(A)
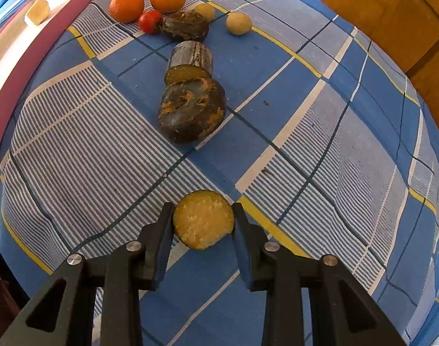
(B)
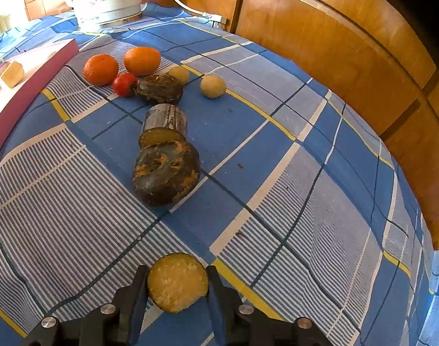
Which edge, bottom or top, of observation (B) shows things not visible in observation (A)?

top

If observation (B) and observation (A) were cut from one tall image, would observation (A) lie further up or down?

down

